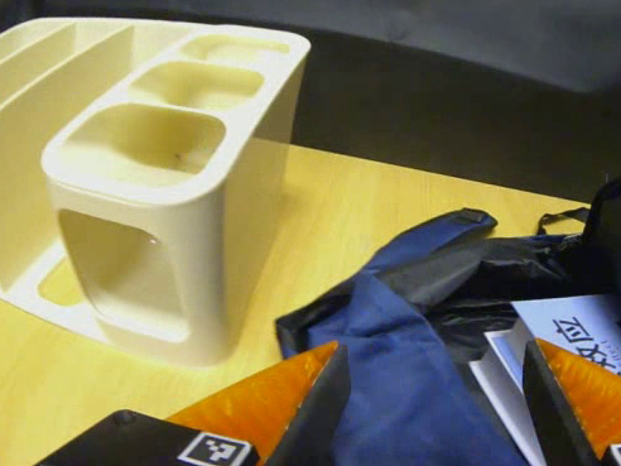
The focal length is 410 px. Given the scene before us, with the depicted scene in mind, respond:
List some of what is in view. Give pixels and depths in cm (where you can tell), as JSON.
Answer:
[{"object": "cream bookshelf", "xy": [123, 196], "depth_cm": 15.7}, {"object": "white-covered book", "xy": [577, 325]}]

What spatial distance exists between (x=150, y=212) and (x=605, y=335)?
266 millimetres

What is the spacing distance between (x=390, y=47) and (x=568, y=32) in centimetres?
23.1

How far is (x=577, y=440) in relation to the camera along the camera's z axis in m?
0.070

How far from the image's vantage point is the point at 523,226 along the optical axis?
441 mm

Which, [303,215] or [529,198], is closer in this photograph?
[303,215]

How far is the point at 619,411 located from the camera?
0.247 feet

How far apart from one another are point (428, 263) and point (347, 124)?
1.032 feet

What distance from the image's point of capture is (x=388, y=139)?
0.525 metres

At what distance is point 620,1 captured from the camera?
0.980ft

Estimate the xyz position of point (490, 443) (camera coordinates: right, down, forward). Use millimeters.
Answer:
(88, 142, 184)

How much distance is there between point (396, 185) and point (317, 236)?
0.171 meters

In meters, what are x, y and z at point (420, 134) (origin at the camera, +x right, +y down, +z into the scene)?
(0.145, -0.151, 0.509)

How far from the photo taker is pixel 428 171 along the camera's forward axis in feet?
1.789

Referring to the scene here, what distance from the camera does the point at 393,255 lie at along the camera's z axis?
0.330 m

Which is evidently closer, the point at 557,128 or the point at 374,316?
the point at 374,316

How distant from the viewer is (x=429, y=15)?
1.343ft

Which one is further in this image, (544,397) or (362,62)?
(362,62)
